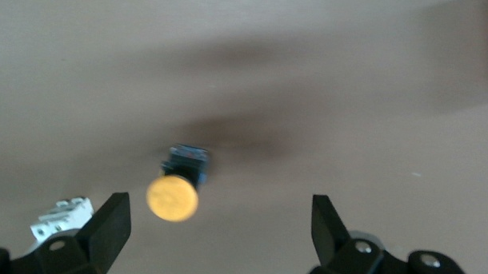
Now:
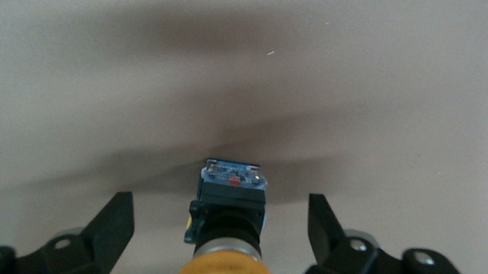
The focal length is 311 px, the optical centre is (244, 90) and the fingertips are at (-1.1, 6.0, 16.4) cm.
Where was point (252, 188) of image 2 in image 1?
[197, 159]
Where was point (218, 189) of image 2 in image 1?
[179, 158]
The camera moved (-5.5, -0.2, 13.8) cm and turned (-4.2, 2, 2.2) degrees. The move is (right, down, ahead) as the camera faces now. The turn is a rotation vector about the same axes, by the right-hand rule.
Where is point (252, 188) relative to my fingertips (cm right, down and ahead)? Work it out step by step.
In image 1: (197, 159)
Lens distortion: small
Corrected for the turn = (197, 159) rotated by (4.2, -2, -2.2) degrees = (189, 138)
Shift in x = 189 − 252 = -63 px
Pixels from centre = 189 − 244 = -55 px
Depth = (focal length × move right − pixels from centre × move ahead) ÷ shift = (311 × (-5.5) − (-55) × 13.8) ÷ (-63) = (-1710.5 − (-759)) ÷ (-63) = -951.5 ÷ (-63) = 15.1 cm
Right of the camera = (x − centre x) × depth ÷ focal length = (252 − 244) × 15.1 ÷ 311 = 0.4 cm
Down from the camera = (y − centre y) × depth ÷ focal length = (188 − 90) × 15.1 ÷ 311 = 4.8 cm
From the fingertips = (right, down, depth) − fingertips = (0.4, 4.8, 15.1) − (-1.1, 6.0, 16.4) = (1.5, -1.2, -1.3) cm
Is that point where the fingertips would close? maybe
